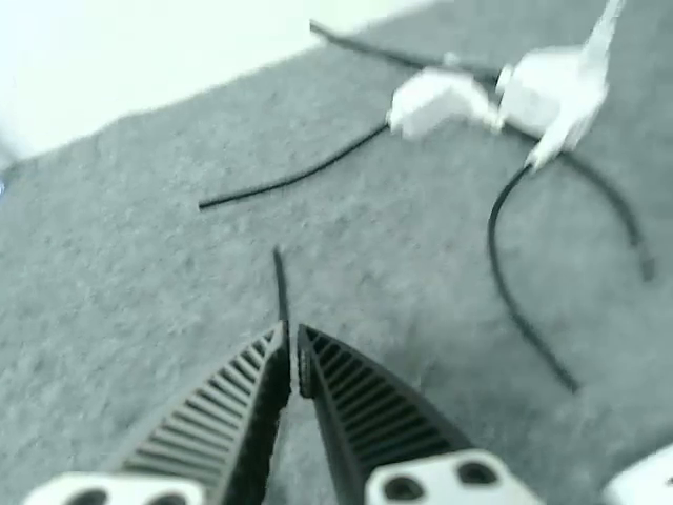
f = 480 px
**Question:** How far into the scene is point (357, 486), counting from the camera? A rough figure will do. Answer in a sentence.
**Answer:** Point (357, 486) sits 8 cm from the camera.

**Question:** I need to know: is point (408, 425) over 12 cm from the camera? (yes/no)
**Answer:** no

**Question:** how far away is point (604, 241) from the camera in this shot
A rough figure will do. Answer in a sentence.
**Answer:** The photo places point (604, 241) at a depth of 21 cm.

